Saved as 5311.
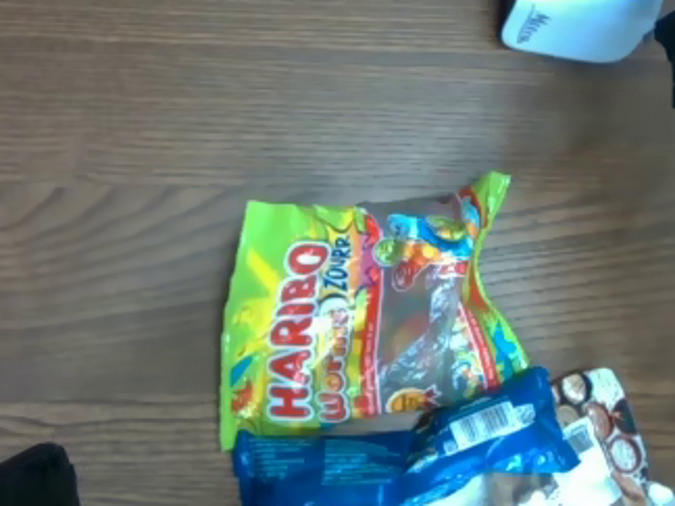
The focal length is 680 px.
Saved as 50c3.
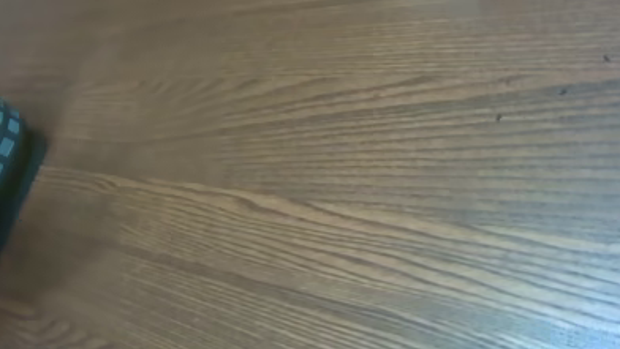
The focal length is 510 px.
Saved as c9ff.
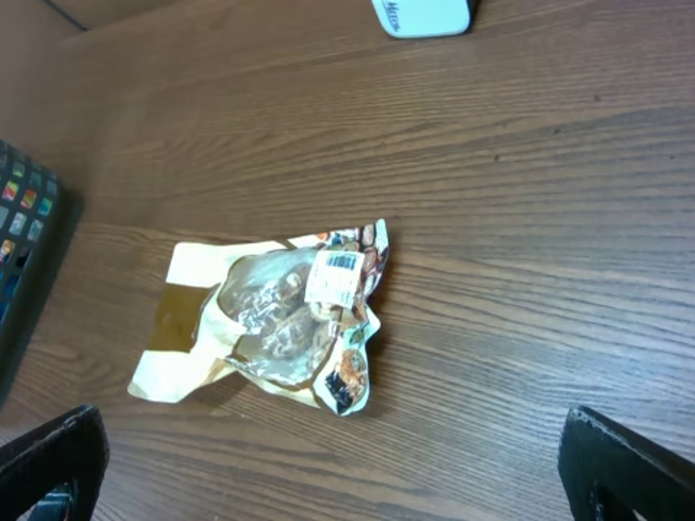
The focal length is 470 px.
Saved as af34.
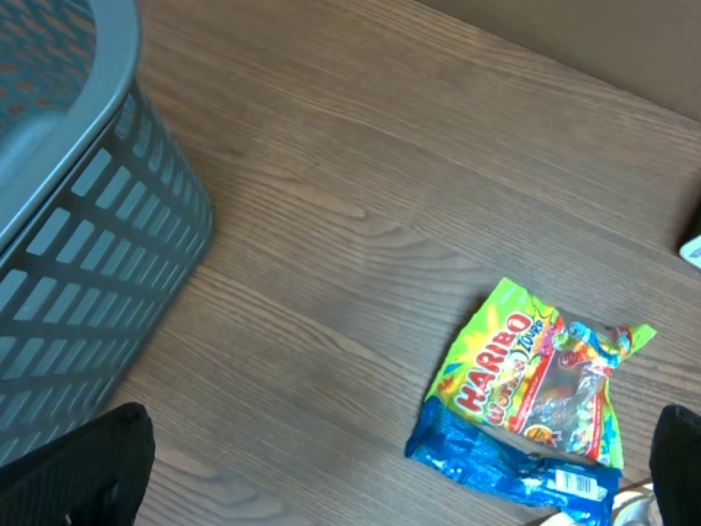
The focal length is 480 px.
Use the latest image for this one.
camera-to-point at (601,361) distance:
0.392 m.
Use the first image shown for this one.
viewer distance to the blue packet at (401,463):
0.367 m.
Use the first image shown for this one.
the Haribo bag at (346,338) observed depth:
0.383 m.
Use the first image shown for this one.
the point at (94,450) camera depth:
0.393 m.
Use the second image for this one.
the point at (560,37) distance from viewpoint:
0.374 m.
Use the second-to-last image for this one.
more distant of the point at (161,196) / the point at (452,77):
The point at (161,196).
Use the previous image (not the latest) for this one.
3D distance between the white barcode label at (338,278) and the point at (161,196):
0.313 m.
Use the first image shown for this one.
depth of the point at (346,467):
0.363 m.
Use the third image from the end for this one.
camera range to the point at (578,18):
0.374 m.
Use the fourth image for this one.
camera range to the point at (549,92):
0.503 m.
